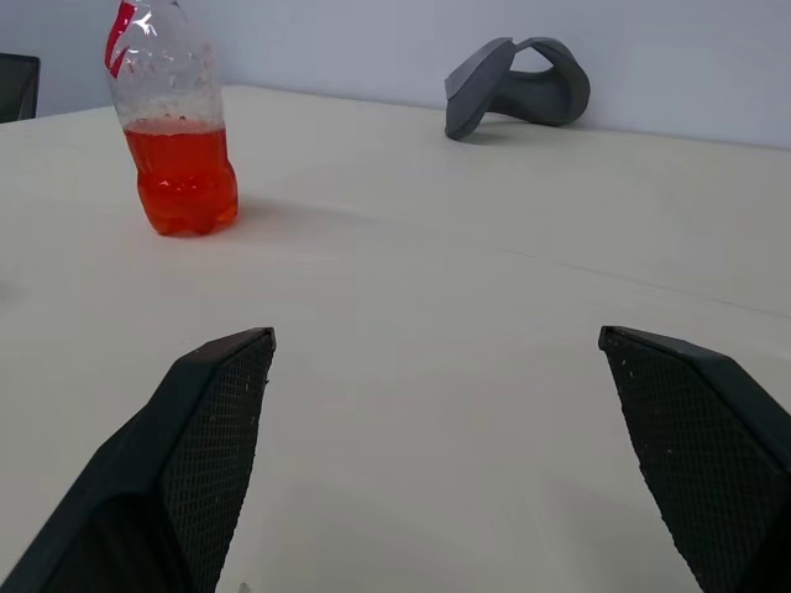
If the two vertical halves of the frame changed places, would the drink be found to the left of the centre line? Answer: no
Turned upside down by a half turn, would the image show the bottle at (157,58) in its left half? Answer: no
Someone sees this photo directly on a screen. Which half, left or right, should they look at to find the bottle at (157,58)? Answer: left
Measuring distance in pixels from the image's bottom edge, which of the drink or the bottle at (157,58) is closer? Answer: the drink
